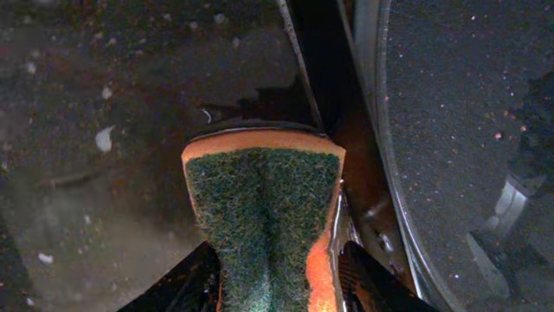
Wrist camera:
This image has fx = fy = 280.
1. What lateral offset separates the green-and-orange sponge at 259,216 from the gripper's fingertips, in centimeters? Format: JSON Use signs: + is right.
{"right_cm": -0.6}
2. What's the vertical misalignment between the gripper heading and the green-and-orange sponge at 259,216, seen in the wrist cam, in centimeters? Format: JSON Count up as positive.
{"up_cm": 1.5}
